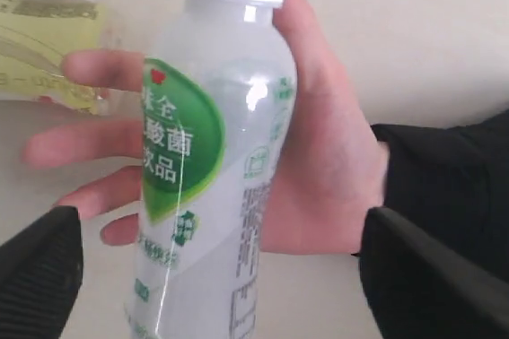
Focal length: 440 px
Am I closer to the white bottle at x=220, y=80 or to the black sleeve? white bottle
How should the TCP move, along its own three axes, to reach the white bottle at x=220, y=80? right by 0.1 cm, then up by 3.1 cm, then forward by 4.2 cm
